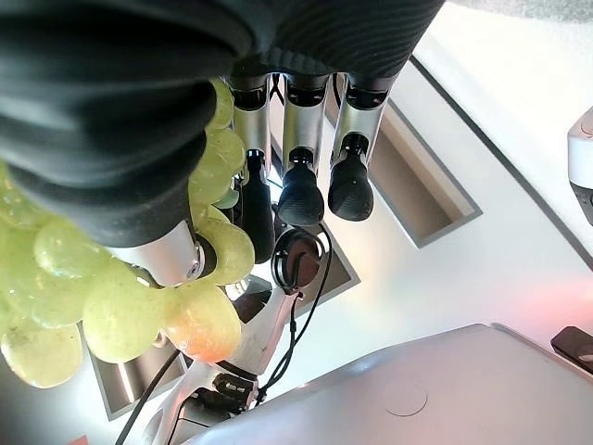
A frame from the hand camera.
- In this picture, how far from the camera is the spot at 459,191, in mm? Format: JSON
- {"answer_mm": 1299}
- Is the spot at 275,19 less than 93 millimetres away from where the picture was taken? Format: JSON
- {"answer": true}
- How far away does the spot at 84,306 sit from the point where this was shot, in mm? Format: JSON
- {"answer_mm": 94}
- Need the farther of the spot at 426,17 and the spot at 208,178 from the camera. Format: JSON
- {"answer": "spot at 208,178"}
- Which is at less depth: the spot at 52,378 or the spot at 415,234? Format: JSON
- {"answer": "spot at 52,378"}
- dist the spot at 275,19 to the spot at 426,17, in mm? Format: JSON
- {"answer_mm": 48}
